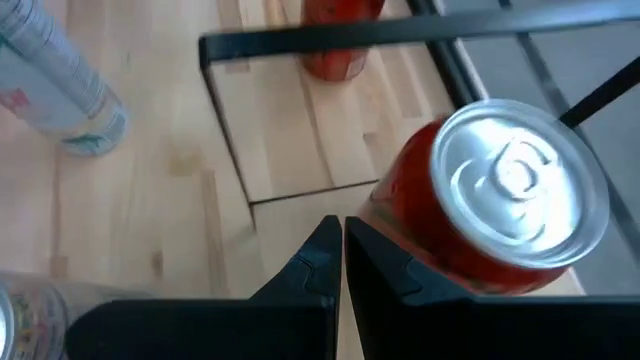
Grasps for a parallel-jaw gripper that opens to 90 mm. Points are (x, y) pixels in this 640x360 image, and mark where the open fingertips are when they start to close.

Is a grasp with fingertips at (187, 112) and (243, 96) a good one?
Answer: Yes

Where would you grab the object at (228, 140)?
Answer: [[216, 146], [225, 91]]

